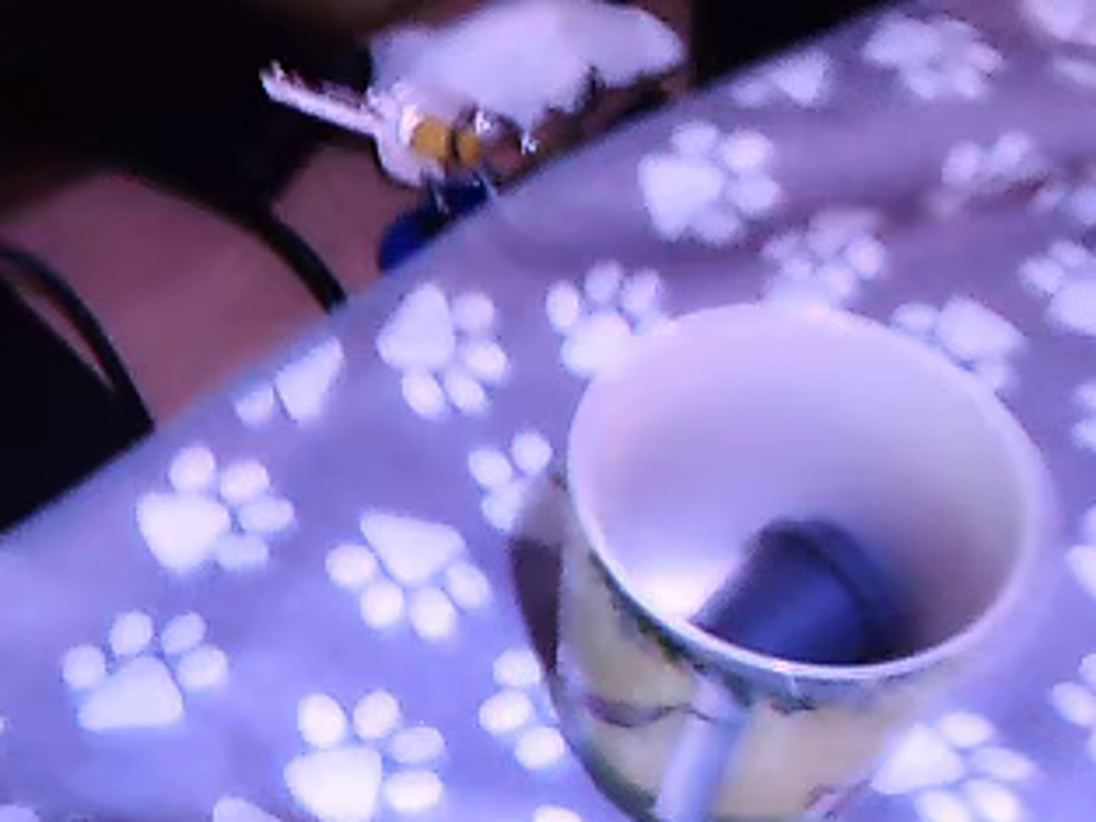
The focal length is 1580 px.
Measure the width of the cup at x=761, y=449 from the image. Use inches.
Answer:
About 4.0in.
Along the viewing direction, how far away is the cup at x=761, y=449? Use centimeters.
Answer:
About 32.0cm.
